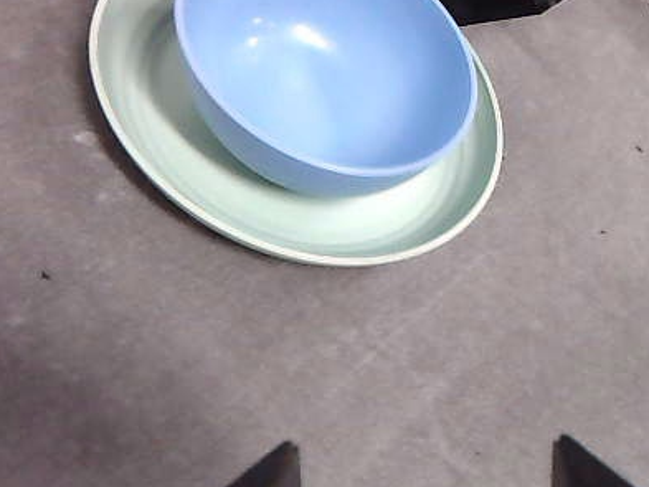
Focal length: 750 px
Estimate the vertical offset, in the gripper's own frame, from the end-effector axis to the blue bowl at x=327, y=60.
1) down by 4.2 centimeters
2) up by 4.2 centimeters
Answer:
2) up by 4.2 centimeters
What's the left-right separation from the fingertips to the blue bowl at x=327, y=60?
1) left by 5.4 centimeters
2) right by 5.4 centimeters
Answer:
1) left by 5.4 centimeters
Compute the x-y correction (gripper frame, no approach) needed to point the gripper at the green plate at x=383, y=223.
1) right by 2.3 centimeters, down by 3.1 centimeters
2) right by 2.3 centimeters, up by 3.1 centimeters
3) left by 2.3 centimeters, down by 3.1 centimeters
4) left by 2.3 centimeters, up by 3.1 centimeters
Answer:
3) left by 2.3 centimeters, down by 3.1 centimeters
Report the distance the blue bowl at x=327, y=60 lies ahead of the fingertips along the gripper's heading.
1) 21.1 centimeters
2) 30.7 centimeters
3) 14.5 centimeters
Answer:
2) 30.7 centimeters
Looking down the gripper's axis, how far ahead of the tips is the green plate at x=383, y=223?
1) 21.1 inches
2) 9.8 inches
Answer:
2) 9.8 inches
